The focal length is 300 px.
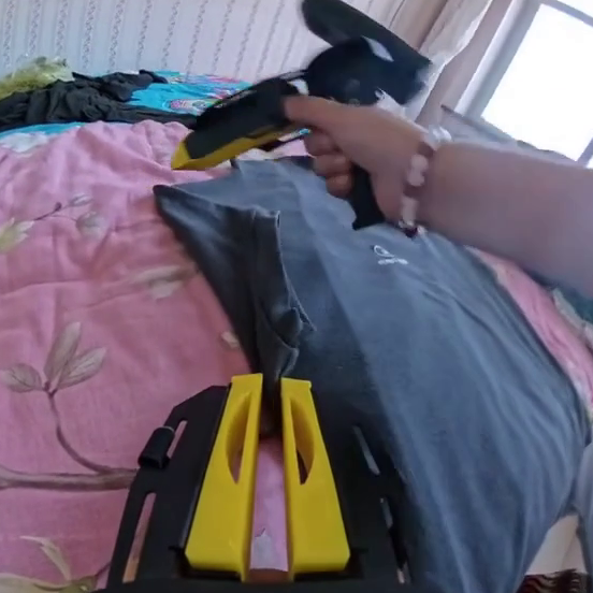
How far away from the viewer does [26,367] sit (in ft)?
0.43

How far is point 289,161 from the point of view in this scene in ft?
1.58

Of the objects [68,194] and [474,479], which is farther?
[68,194]

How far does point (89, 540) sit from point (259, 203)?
0.34 m

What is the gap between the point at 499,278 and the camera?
1.696ft

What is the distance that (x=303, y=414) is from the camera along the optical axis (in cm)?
9.5

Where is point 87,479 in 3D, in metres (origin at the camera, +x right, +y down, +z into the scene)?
(-0.098, 0.079, 0.100)

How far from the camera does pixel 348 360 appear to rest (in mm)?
208

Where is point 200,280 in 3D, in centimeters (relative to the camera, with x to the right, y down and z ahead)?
(-7.2, -1.4, 22.4)

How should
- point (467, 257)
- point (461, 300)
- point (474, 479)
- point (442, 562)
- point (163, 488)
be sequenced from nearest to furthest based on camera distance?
1. point (163, 488)
2. point (442, 562)
3. point (474, 479)
4. point (461, 300)
5. point (467, 257)

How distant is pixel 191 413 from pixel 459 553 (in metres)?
0.19

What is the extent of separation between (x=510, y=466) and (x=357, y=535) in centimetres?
24.5

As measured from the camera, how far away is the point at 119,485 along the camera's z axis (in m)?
0.10

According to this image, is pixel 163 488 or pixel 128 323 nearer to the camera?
pixel 163 488

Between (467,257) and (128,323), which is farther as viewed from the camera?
(467,257)

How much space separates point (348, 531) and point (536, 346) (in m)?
0.49

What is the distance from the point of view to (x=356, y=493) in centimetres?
6.5

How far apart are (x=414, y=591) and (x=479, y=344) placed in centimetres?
33.2

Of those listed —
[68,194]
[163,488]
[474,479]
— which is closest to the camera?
[163,488]

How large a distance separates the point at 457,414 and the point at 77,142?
601mm

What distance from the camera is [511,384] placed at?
28.8cm

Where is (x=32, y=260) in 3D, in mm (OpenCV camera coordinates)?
(-212, -44, 192)

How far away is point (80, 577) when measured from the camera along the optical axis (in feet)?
0.22
